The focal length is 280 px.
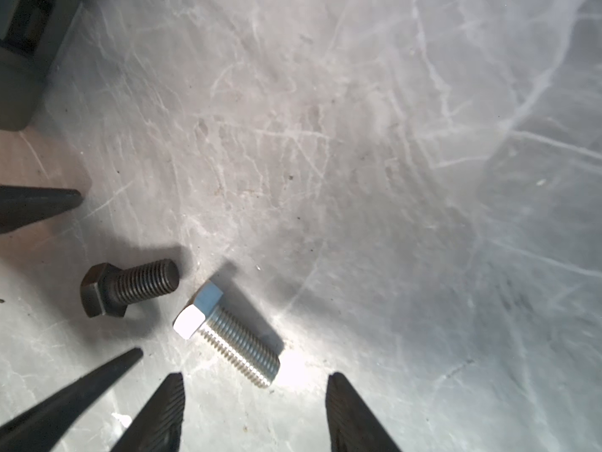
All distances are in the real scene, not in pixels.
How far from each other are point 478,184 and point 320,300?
7.7 cm

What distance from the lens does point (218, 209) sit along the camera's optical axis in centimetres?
13.0

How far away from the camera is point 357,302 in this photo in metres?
0.132

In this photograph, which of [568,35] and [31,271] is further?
[31,271]

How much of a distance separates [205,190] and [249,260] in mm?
37

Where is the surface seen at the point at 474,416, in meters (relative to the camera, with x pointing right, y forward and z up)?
(0.072, 0.135, -0.076)

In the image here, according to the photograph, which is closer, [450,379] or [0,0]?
[0,0]

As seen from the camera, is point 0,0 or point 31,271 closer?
point 0,0

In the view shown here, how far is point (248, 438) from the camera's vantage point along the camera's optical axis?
143 mm

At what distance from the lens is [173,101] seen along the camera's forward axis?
0.125 metres

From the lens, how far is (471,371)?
13.3 cm

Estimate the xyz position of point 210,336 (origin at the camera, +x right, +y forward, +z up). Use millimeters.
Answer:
(-40, 120, -46)

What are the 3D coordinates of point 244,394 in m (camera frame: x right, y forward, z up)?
(-0.029, 0.140, -0.079)

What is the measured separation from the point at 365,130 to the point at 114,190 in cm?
12.2

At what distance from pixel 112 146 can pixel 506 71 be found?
17.0cm

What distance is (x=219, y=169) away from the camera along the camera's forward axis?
0.128m

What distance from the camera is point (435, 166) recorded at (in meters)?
0.124

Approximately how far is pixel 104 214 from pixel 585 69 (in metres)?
0.206

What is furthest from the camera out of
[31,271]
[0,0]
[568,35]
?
[31,271]

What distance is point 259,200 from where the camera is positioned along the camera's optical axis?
0.423 ft

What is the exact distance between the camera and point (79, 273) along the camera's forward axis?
0.452 feet

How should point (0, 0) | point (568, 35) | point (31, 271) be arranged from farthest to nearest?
1. point (31, 271)
2. point (568, 35)
3. point (0, 0)

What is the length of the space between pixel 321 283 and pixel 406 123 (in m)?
0.071
